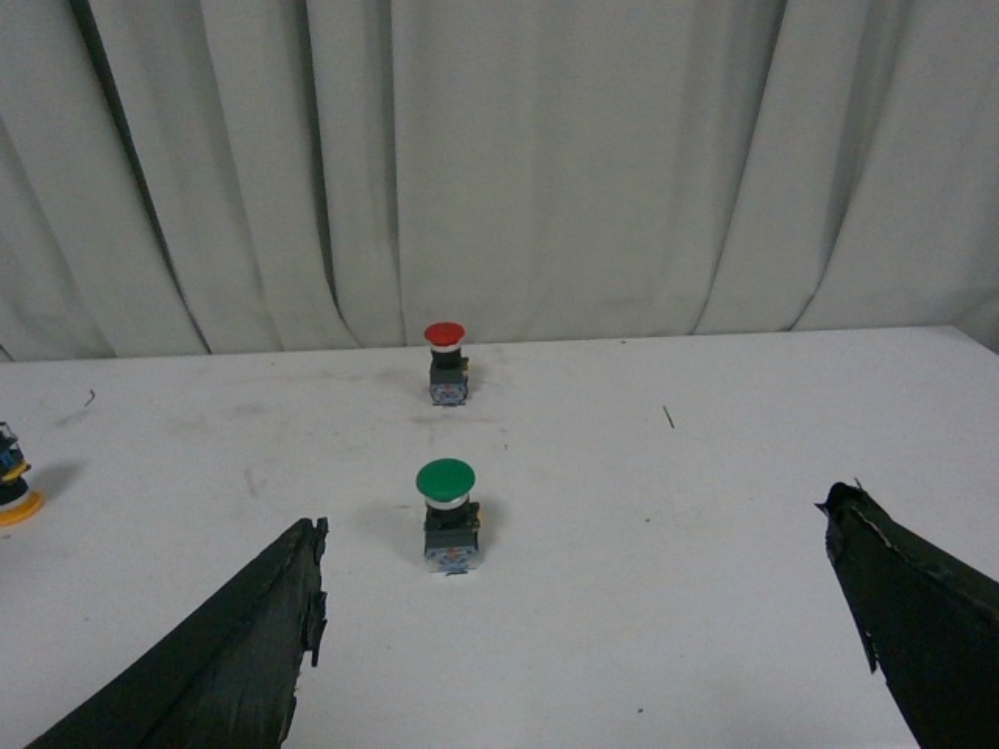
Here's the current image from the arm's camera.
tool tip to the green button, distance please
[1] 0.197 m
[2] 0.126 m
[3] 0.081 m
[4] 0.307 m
4
